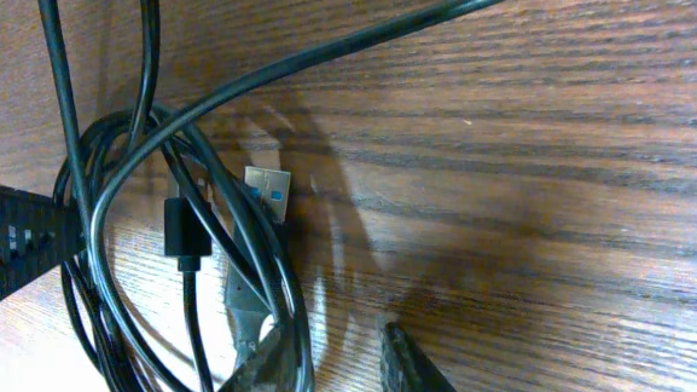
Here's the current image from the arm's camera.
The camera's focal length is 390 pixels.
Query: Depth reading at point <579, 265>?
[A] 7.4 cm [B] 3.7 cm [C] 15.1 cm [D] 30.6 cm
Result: [A] 7.4 cm
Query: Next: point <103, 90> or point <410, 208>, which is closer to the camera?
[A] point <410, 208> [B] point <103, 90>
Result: [A] point <410, 208>
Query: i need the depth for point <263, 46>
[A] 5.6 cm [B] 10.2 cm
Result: [B] 10.2 cm
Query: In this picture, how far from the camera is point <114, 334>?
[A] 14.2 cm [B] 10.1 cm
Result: [A] 14.2 cm
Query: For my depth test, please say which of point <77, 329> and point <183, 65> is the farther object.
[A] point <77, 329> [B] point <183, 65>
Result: [A] point <77, 329>
